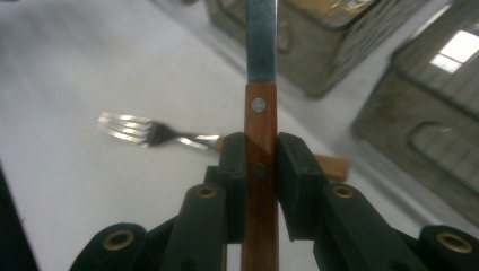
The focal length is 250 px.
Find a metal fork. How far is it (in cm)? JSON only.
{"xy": [140, 131], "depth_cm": 21.5}
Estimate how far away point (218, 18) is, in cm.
23.8
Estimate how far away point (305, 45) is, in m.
0.17
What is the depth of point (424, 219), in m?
0.16
